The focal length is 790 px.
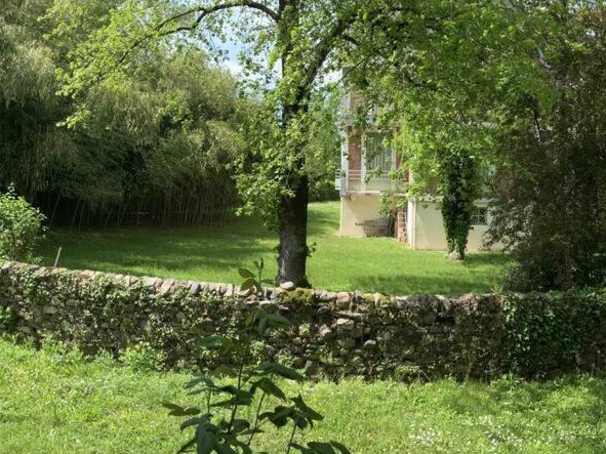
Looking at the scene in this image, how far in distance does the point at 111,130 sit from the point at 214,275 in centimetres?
1316

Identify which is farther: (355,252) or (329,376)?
(355,252)

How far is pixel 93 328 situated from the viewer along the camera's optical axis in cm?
1011

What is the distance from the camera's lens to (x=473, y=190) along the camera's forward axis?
1821 cm

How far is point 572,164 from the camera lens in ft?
43.9

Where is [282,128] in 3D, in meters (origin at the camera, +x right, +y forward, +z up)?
(-0.34, 12.71, 1.58)

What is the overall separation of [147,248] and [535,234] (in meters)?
17.2

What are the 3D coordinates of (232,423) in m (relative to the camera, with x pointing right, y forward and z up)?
(-0.20, 2.17, -0.55)

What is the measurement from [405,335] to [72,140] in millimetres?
19980

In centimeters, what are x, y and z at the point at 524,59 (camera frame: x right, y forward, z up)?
(314, 1162, 238)

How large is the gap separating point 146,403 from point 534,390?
4558 millimetres

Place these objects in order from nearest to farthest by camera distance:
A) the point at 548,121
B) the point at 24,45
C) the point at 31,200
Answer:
the point at 548,121 → the point at 24,45 → the point at 31,200

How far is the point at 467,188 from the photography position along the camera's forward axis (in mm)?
18948

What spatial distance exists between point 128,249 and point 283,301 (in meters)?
18.8

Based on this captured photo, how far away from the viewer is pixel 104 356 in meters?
9.87

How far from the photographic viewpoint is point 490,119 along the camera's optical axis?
13.9 meters

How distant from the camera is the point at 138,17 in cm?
1382

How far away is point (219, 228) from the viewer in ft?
132

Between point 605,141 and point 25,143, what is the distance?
60.3 feet

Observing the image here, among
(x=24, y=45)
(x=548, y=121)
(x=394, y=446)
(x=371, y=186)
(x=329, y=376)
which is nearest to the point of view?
(x=394, y=446)

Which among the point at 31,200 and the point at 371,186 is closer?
the point at 31,200

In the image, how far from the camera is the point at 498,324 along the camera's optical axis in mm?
9788

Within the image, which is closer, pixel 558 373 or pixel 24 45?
pixel 558 373
